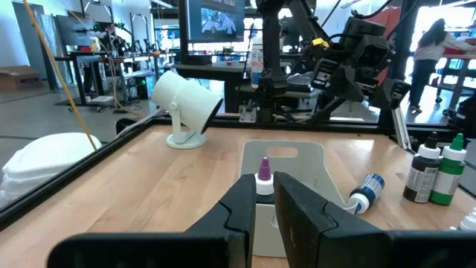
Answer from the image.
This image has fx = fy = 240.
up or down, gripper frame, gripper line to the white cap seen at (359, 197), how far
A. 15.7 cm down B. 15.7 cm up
A. 15.7 cm down

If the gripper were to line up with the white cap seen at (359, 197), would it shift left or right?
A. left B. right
B. right

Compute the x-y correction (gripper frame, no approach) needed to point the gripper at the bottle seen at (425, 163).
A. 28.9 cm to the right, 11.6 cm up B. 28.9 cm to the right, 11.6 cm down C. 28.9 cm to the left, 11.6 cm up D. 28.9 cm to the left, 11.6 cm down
B. 28.9 cm to the right, 11.6 cm down

